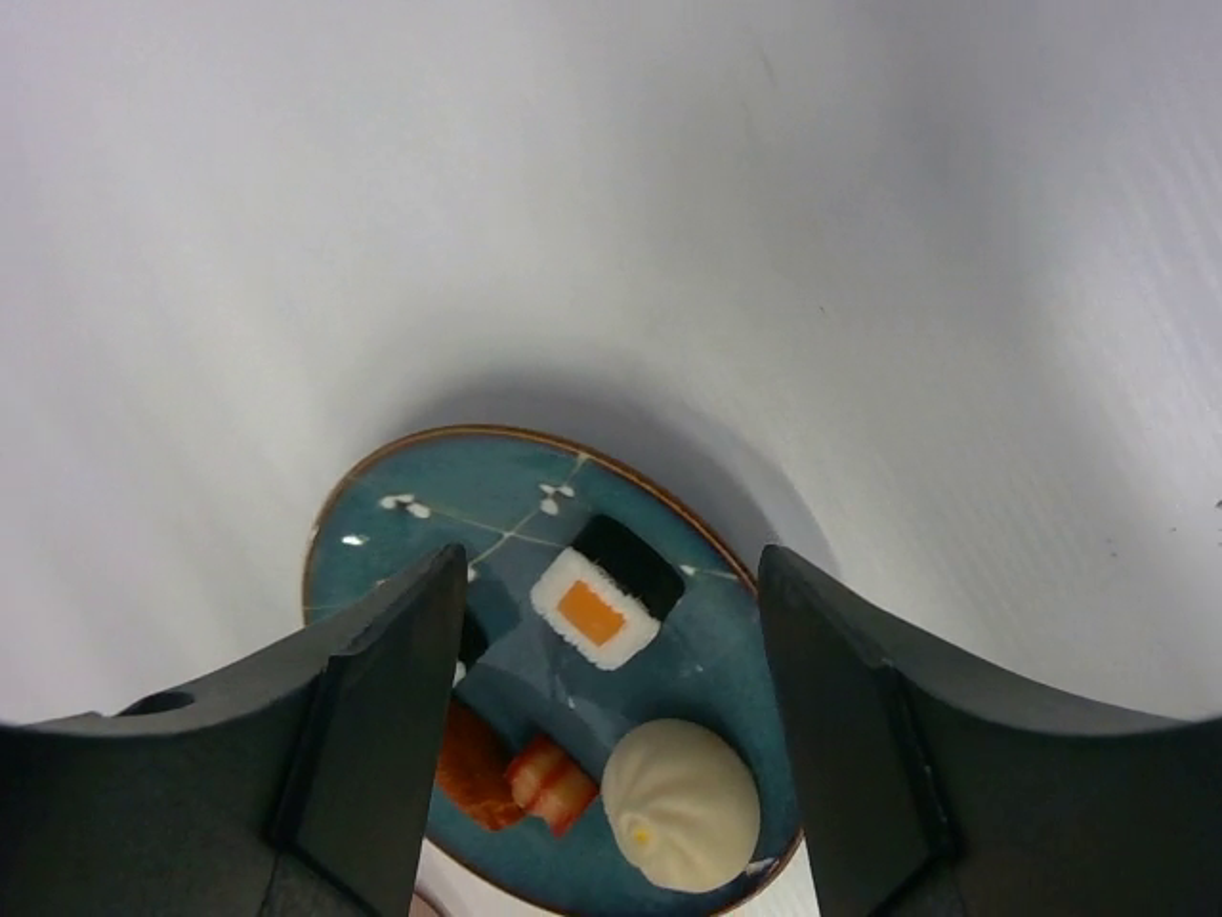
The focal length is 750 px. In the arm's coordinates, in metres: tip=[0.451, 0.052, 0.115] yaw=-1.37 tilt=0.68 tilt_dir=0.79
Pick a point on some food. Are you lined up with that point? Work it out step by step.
Food: at (680, 801)
Going straight down, the gripper lands at: (748, 432)
Gap right in the picture: about -0.006 m
Gap up in the picture: about -0.117 m
Picture right, in the arm's axes = (cos(yaw), sin(yaw)) = (cos(-1.37), sin(-1.37)) = (0.199, -0.980)
Picture up, in the arm's axes = (-sin(yaw), cos(yaw)) = (0.980, 0.199)
Move = gap right * picture right + gap up * picture up = -0.006 * (0.199, -0.980) + (-0.117) * (0.980, 0.199) = (-0.116, -0.017) m
Target = tip + move = (0.451, 0.052) + (-0.116, -0.017) = (0.335, 0.035) m
Distance to move = sqrt((-0.116)^2 + (-0.017)^2) = 0.117 m
Lined up (within 0.02 m)? 0.117 >= 0.02, so no
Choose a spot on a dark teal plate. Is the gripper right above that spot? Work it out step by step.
Dark teal plate: at (510, 495)
Going straight down, the gripper lands at: (748, 432)
Gap right in the picture: about -0.080 m
Gap up in the picture: about -0.028 m
Picture right, in the arm's axes = (cos(yaw), sin(yaw)) = (cos(-1.37), sin(-1.37)) = (0.199, -0.980)
Picture up, in the arm's axes = (-sin(yaw), cos(yaw)) = (0.980, 0.199)
Move = gap right * picture right + gap up * picture up = -0.080 * (0.199, -0.980) + (-0.028) * (0.980, 0.199) = (-0.043, 0.073) m
Target = tip + move = (0.451, 0.052) + (-0.043, 0.073) = (0.408, 0.125) m
Distance to move = sqrt((-0.043)^2 + 0.073^2) = 0.085 m
Lined up (within 0.02 m)? 0.085 >= 0.02, so no
